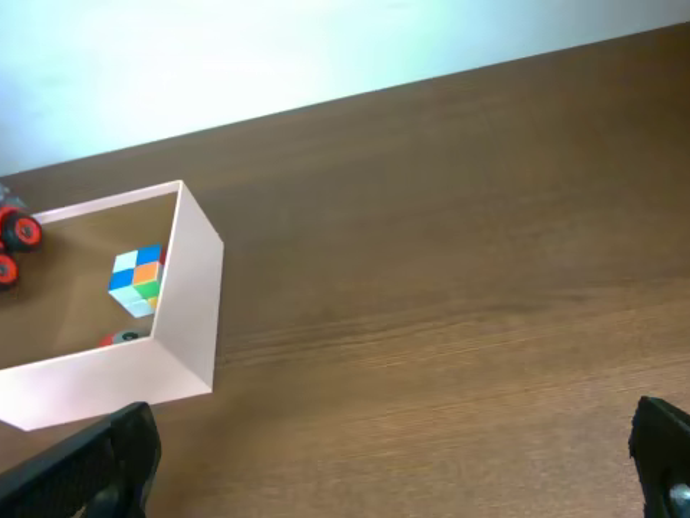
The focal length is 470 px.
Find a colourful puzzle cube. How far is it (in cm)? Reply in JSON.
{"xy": [135, 281], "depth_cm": 46.2}
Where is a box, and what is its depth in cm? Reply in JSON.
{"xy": [28, 369], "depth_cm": 35.6}
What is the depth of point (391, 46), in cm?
65.9
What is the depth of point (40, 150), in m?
0.710
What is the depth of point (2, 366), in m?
0.425
